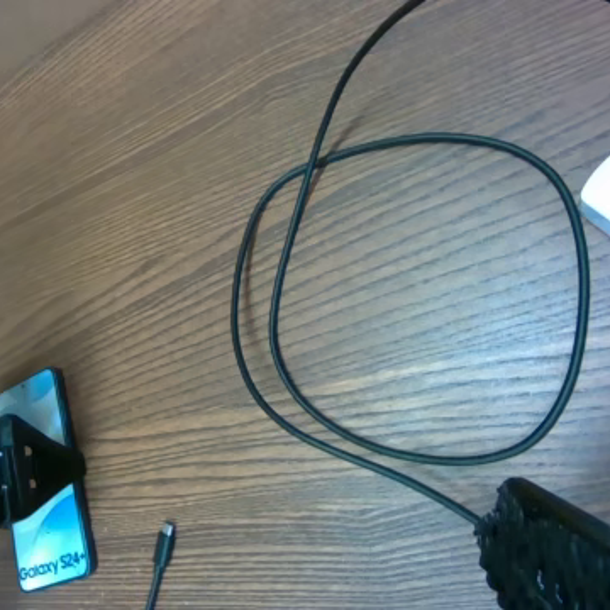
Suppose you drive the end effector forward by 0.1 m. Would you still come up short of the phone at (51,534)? yes
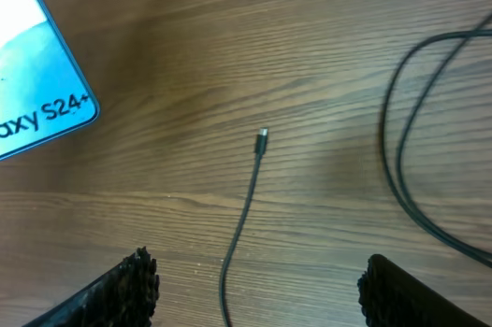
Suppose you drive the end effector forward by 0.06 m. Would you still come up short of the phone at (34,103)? yes
